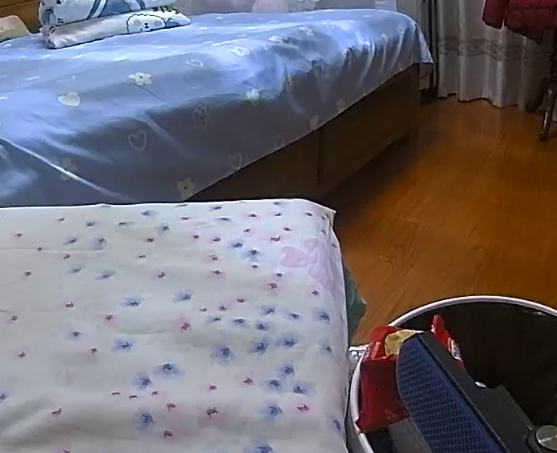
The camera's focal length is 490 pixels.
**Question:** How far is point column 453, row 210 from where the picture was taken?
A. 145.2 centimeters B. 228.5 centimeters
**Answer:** A

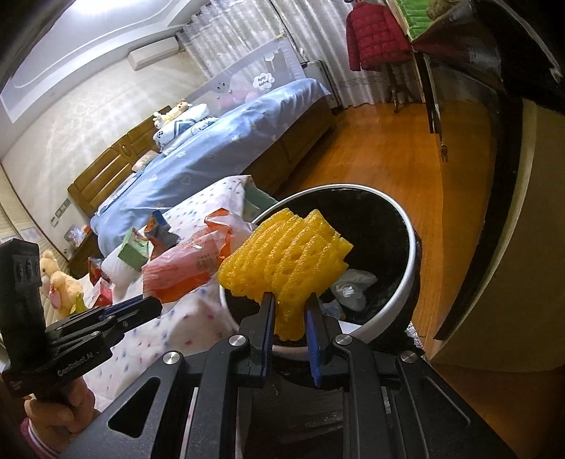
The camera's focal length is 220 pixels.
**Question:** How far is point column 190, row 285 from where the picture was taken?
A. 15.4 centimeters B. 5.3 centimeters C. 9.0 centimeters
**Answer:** A

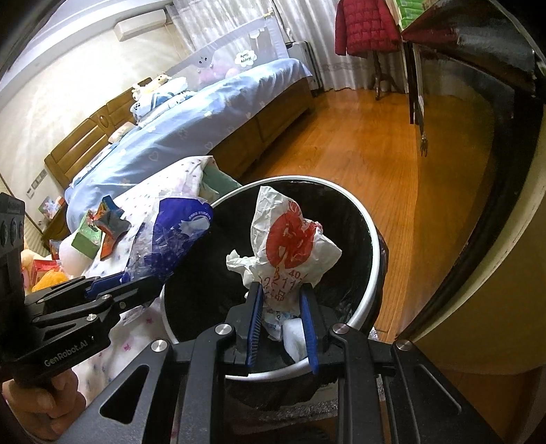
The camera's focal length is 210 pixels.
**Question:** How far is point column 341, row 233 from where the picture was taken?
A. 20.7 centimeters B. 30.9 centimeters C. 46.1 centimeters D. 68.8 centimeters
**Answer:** A

